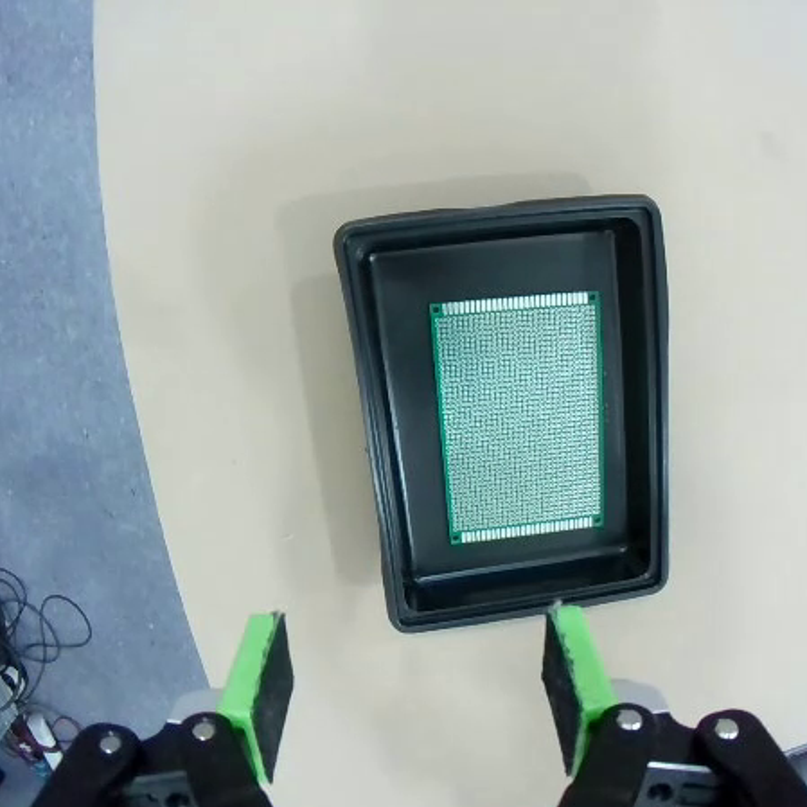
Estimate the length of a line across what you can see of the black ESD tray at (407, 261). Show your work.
Actual size ≈ 13.3 cm
Edge pixels: (364, 428), (665, 384)
Size in the image = sqrt((665 - 364)^2 + (428 - 384)^2) = 304 px
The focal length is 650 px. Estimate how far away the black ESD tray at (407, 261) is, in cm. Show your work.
Distance = focal length * actual size / size in the image = 650 * 13.3 / 304 = 28.4 cm
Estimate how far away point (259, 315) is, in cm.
28.7
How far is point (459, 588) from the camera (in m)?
0.316
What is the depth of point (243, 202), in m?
0.271
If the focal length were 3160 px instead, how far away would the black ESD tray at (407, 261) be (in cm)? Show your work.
Distance = focal length * actual size / size in the image = 3160 * 13.3 / 304 = 138.2 cm
